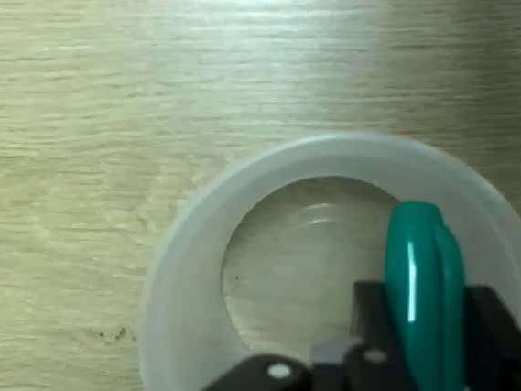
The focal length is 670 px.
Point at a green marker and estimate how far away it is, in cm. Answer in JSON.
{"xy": [417, 256], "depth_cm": 15.8}
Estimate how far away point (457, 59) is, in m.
0.254
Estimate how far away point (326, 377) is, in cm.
12.9
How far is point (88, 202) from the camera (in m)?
0.269
